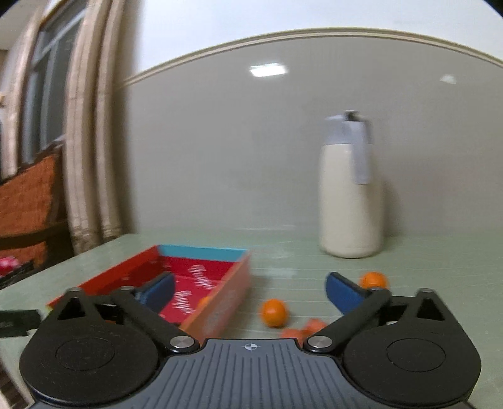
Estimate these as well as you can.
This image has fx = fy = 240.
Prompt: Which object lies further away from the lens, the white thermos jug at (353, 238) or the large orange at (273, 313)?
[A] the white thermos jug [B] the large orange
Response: [A]

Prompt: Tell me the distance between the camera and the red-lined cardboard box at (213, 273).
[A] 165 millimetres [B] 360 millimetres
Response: [B]

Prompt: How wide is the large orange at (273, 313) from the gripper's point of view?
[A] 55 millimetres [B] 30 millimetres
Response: [B]

